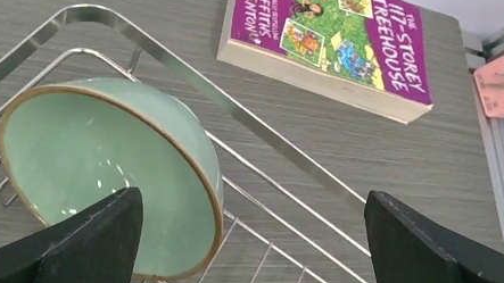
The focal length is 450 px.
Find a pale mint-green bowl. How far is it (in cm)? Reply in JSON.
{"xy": [80, 140], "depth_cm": 22.2}
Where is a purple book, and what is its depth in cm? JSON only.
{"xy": [343, 40], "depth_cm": 39.9}
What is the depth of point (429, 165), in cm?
42.8
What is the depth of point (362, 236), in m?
0.370
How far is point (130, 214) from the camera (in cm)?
13.7
